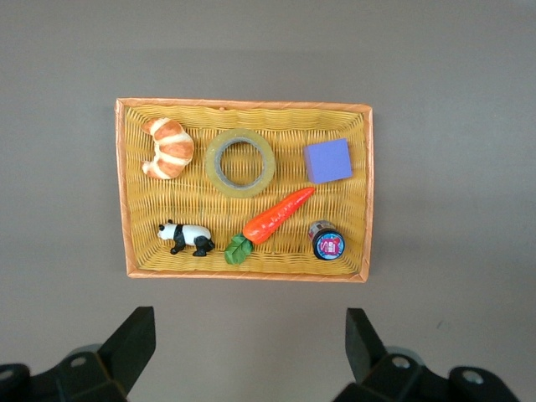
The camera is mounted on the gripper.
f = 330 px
The sideways correction needed to align the end effector with the tape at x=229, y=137 is 0.05 m left.
Between the basket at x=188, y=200 and the cube, the end-of-arm tool is nearest to the cube.
The forward offset of the tape from the gripper's fingertips along the gripper's pointing direction is 0.36 m.
The remaining forward travel before the fingers are even with the croissant is 0.36 m.
Seen from the wrist camera, the croissant sits off the gripper axis vertically, at 0.13 m up.
